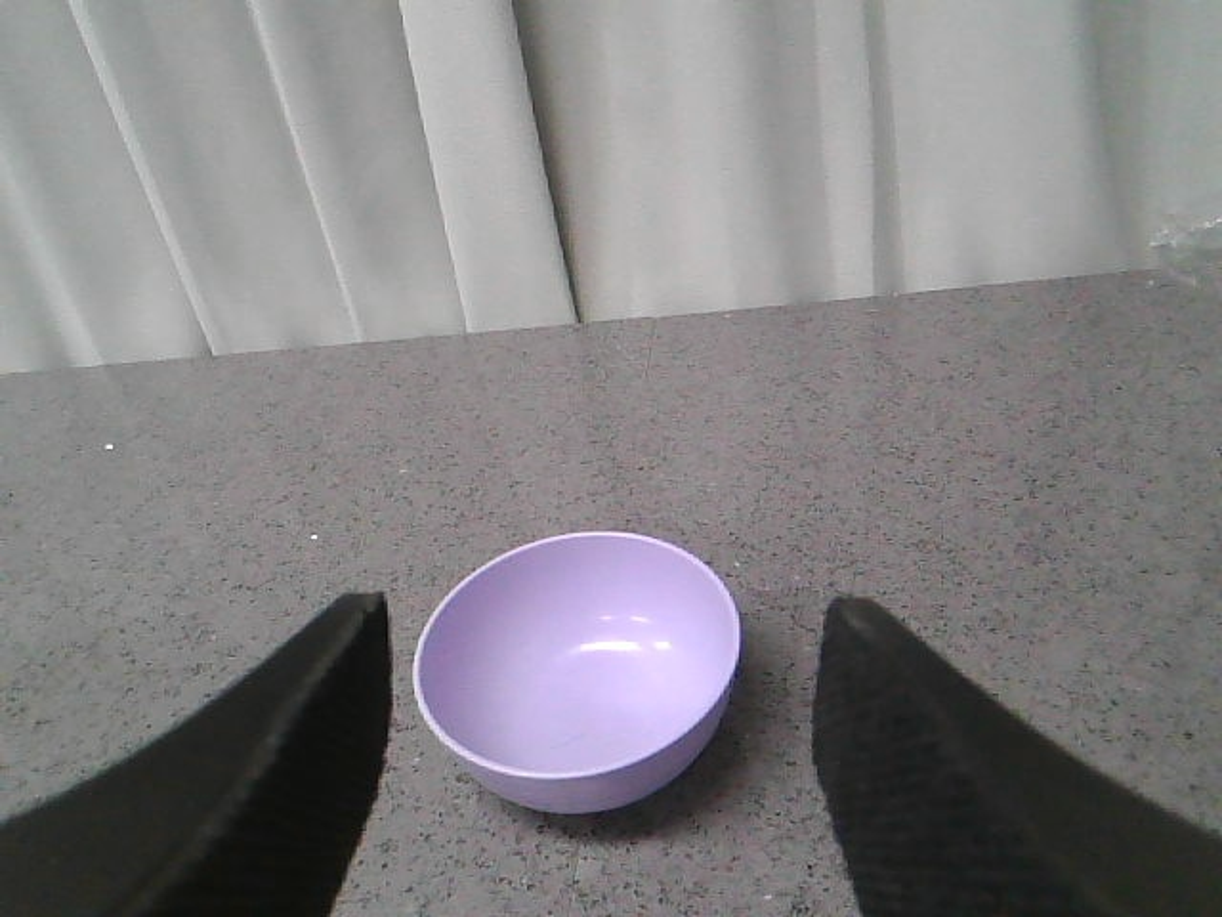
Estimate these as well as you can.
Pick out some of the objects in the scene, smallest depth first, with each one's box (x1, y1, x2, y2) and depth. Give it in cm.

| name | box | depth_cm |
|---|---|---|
| purple bowl | [412, 533, 741, 814] | 42.7 |
| clear plastic bag | [1151, 195, 1222, 300] | 70.1 |
| white curtain | [0, 0, 1222, 371] | 74.2 |

